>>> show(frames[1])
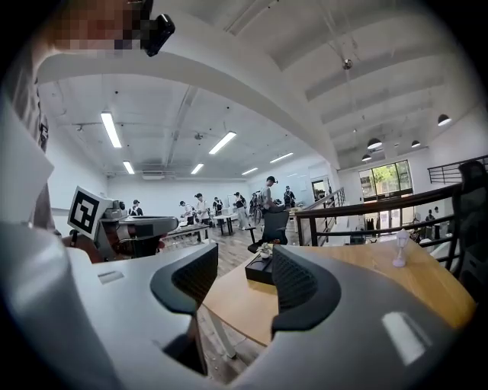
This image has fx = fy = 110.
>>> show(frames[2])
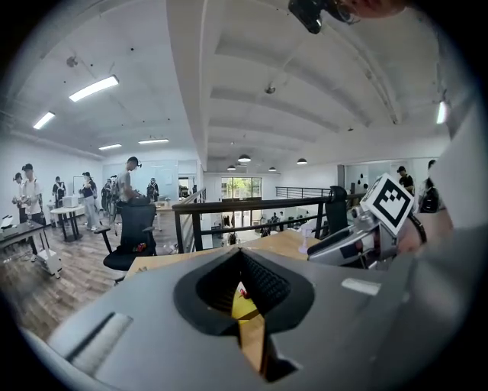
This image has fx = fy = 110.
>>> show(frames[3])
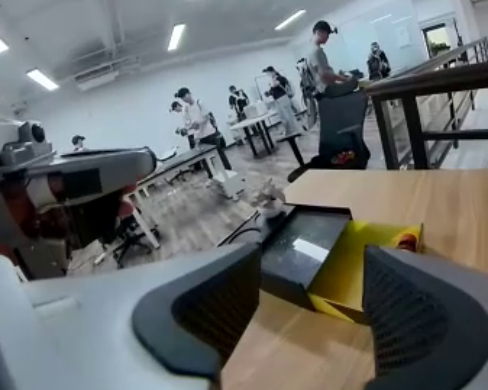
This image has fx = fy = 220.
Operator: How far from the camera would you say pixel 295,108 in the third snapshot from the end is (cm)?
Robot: 160
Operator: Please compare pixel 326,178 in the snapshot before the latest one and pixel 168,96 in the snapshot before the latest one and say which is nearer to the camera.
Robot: pixel 168,96 in the snapshot before the latest one
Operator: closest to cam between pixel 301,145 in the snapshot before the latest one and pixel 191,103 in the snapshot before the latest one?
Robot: pixel 191,103 in the snapshot before the latest one
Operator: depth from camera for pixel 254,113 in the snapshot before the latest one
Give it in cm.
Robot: 372
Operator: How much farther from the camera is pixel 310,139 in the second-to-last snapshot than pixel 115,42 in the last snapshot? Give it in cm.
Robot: 138
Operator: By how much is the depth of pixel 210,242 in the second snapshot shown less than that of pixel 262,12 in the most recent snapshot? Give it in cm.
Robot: 285
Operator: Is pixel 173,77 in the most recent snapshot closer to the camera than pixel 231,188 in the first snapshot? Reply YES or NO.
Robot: YES
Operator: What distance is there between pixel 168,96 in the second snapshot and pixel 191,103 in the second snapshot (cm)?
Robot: 270
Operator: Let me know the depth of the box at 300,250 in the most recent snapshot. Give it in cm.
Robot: 44
